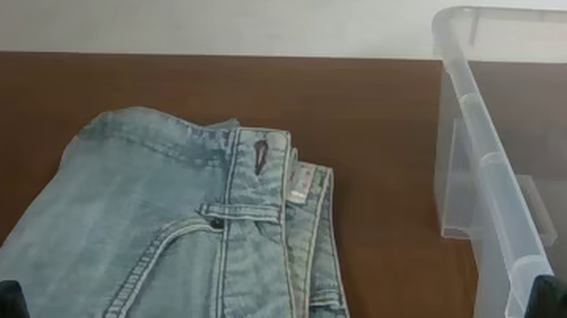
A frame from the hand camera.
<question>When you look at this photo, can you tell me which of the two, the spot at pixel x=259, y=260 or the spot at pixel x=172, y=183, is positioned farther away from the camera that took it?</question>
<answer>The spot at pixel x=172, y=183</answer>
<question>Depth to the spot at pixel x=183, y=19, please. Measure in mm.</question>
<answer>~612 millimetres</answer>
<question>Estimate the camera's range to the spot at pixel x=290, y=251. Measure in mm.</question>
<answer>~308 millimetres</answer>
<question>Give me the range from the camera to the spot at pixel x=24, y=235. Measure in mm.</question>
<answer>~301 millimetres</answer>
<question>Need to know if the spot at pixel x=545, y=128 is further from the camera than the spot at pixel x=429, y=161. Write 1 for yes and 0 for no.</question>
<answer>0</answer>
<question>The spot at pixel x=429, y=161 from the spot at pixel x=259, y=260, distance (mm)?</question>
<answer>~208 millimetres</answer>
